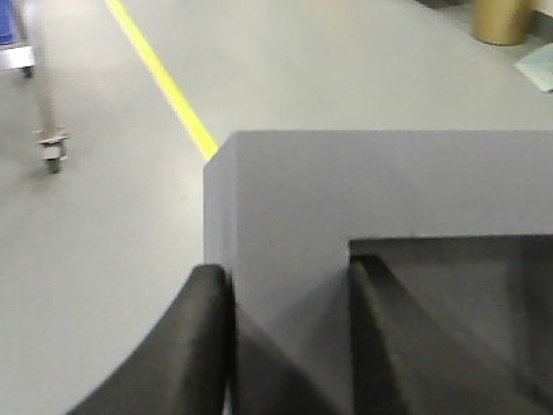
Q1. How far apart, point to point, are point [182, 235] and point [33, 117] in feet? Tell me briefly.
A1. Straight line: 2.9 ft.

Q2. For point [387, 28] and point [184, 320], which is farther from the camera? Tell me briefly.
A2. The more distant is point [387, 28].

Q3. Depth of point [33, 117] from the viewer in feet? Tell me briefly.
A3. 7.4 ft or so.

